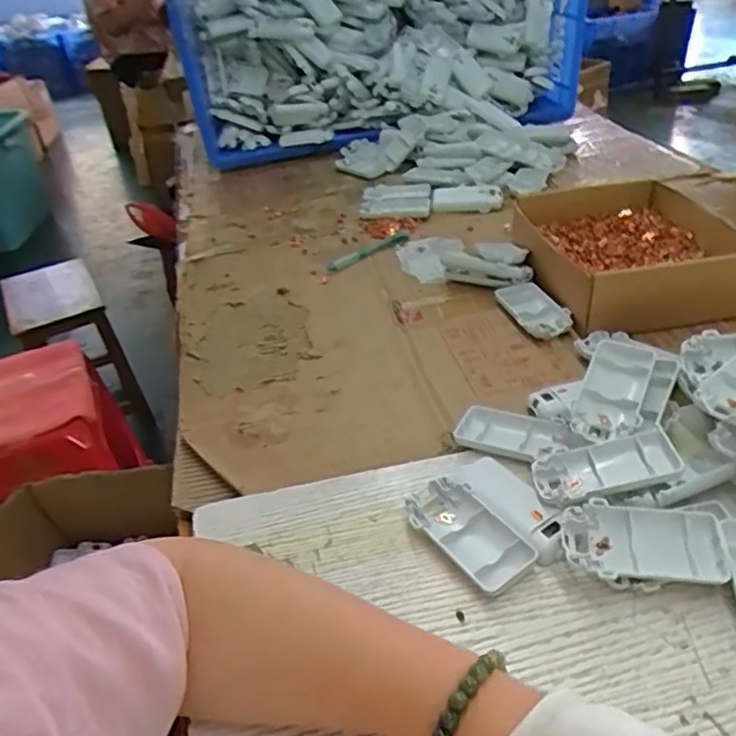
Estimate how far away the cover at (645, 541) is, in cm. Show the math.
Edges: (561, 537), (727, 544)
Real span ≈ 10.4 cm
Span in the image = √((727 - 561)² + (544 - 537)²) = 166 px
Focal length ≈ 660 px
Depth = focal length × real span / span in the image = 660 × 10.4 / 166 = 41.3 cm
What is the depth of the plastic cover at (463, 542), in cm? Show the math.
Edges: (423, 489), (518, 578)
Real span ≈ 8.9 cm
Span in the image = √((518 - 423)² + (578 - 489)²) = 130 px
Depth = focal length × real span / span in the image = 660 × 8.9 / 130 = 45.2 cm
